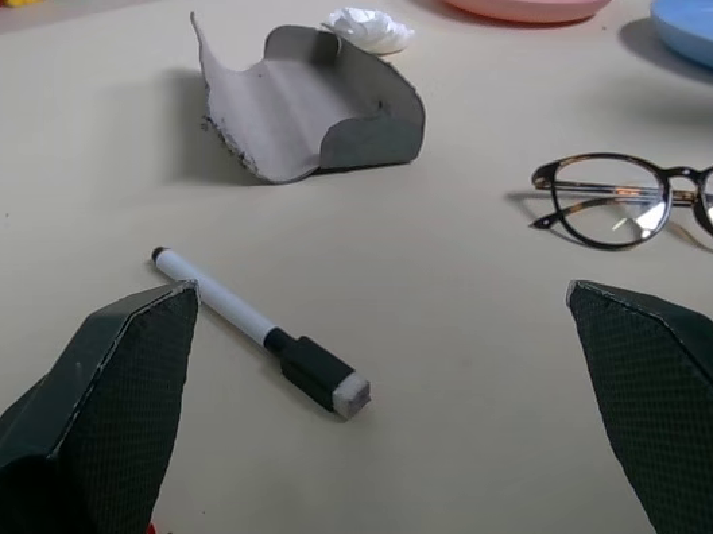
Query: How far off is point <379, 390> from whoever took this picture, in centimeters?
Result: 17.4 centimeters
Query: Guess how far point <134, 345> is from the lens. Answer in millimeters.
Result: 73 millimeters
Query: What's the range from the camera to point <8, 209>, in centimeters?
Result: 23.8 centimeters
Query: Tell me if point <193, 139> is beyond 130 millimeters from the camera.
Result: yes
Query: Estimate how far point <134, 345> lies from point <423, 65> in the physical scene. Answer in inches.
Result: 14.6 inches
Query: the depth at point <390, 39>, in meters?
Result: 0.406 meters
